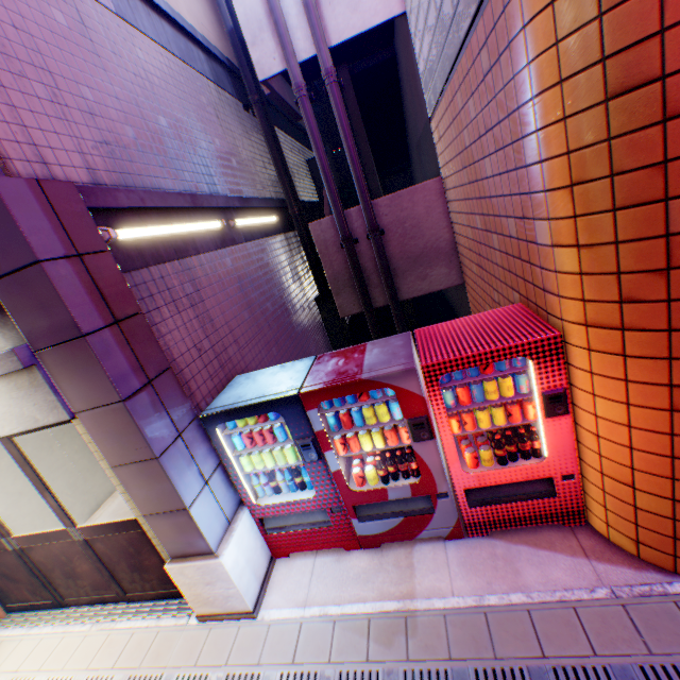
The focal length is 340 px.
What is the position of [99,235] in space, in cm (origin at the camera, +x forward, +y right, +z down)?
(295, -209, -91)

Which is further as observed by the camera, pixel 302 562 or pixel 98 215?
pixel 302 562

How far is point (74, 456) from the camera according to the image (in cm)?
621

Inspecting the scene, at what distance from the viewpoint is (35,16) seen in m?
3.03

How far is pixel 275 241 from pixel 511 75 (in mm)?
5718

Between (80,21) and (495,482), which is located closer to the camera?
(495,482)

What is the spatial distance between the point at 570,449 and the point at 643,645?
53.0 inches

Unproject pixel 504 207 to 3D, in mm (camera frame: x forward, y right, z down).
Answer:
(3229, 1559, -1256)

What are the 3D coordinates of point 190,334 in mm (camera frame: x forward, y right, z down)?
(3949, -1734, -68)

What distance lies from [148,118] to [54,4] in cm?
112

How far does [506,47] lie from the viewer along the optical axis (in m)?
2.32

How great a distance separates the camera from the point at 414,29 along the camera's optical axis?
16.8 ft

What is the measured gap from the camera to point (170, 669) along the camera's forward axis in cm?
331

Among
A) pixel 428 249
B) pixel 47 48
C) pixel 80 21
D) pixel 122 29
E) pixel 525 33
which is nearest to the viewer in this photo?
pixel 525 33

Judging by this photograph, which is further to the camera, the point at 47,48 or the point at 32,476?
the point at 32,476

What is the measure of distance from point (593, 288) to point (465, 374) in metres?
1.22

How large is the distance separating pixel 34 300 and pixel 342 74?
8557 millimetres

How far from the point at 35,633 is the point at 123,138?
604 cm

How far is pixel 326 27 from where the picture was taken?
18.6 ft

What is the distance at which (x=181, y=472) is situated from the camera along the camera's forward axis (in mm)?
3152

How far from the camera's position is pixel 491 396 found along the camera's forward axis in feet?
10.2

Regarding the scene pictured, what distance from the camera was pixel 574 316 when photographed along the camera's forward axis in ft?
8.24

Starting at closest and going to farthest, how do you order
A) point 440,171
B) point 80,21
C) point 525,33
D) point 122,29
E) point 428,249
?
point 525,33 < point 80,21 < point 122,29 < point 440,171 < point 428,249
